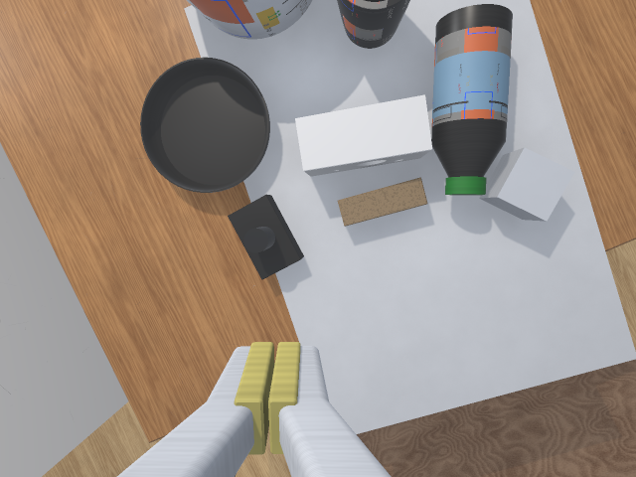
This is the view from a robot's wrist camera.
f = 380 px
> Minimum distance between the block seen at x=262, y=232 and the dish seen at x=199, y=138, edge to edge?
approx. 2cm
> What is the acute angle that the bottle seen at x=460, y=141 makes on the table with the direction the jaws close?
approx. 89°
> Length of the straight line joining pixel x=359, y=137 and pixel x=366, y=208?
approx. 6cm
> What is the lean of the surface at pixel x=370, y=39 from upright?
approx. 6°
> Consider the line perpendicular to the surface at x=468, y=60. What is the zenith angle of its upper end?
approx. 19°
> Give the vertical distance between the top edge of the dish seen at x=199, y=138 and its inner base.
approx. 2cm
